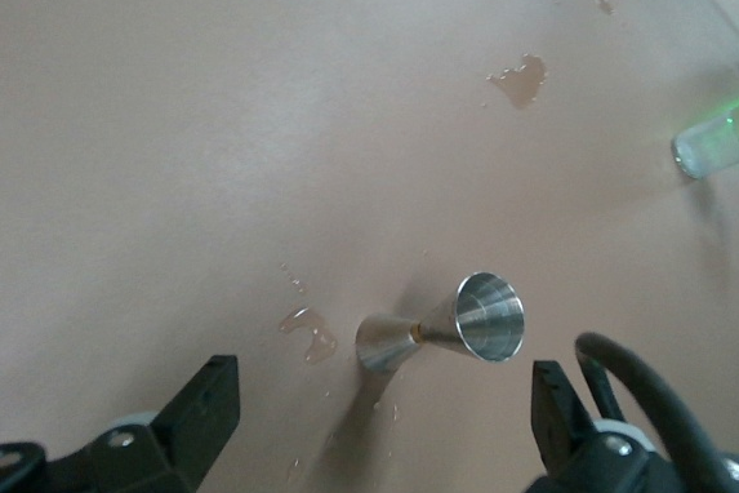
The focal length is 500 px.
sideways move needed to align with the jigger at (480, 321)?
A) left: 4.7 cm B) right: 4.7 cm
B
How far does the hand need to go straight ahead to be even with the jigger at (480, 321)?
A) 87.5 cm B) 12.4 cm C) 23.8 cm D) 45.6 cm
B
